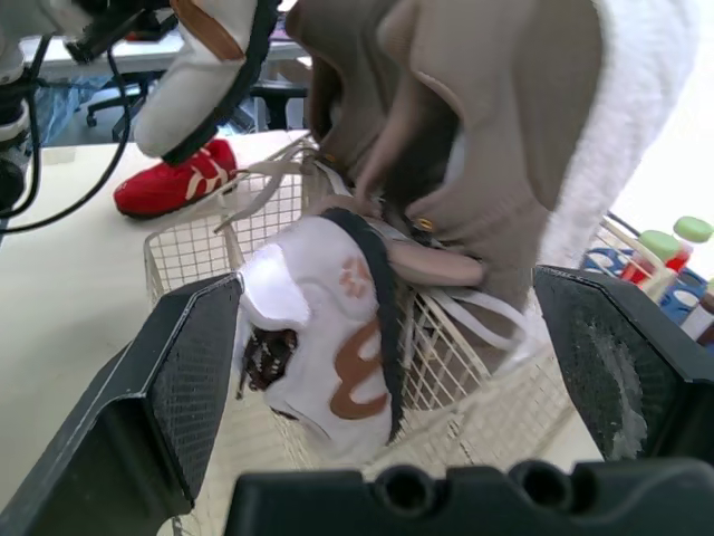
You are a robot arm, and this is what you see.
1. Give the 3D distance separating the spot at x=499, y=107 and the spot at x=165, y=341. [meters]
0.127
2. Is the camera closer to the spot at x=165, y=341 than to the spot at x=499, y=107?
Yep
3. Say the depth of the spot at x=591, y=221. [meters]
0.175
